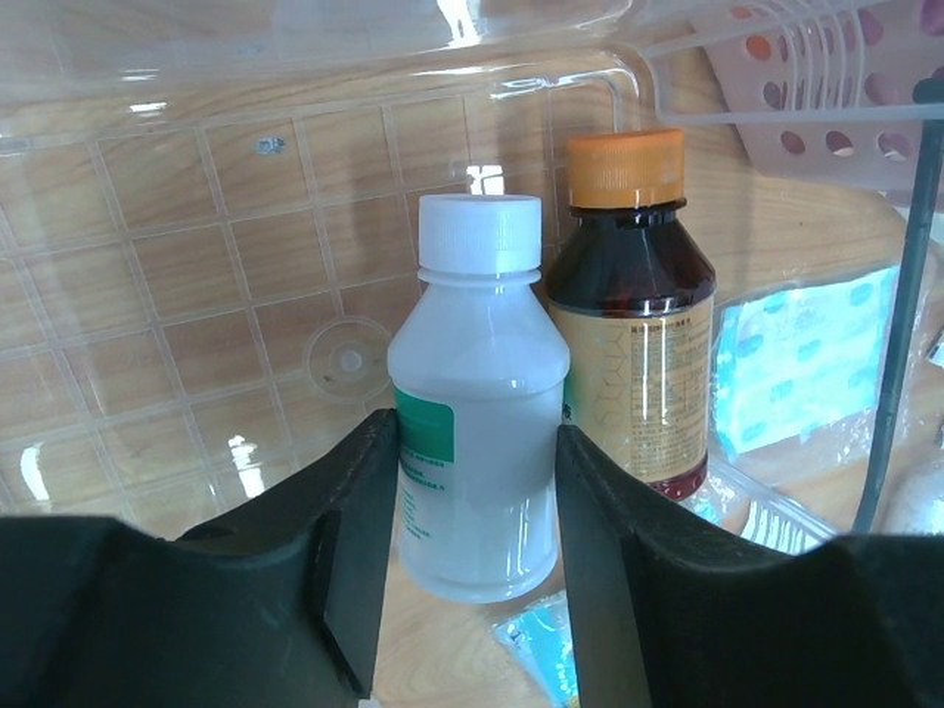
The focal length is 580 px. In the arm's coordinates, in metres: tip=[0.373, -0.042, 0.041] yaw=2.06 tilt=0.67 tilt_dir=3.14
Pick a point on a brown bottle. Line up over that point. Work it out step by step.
Brown bottle: pixel (630, 280)
Spot straight below the gripper: (478, 431)
Offset right in the picture ≈ 0.035 m
Offset up in the picture ≈ 0.039 m
Picture right, in the arm's axes = (cos(yaw), sin(yaw)) = (cos(2.06), sin(2.06)) = (-0.470, 0.883)
Picture up, in the arm's axes = (-sin(yaw), cos(yaw)) = (-0.883, -0.470)
Move = offset right · picture right + offset up · picture up = 0.035 · (-0.470, 0.883) + 0.039 · (-0.883, -0.470) = (-0.051, 0.013) m
Target = tip + move = (0.373, -0.042) + (-0.051, 0.013) = (0.322, -0.029) m
Length of the move = √((-0.051)² + 0.013²) = 0.053 m
Lined up before moving (within 0.02 m)? 0.053 ≥ 0.02, so no
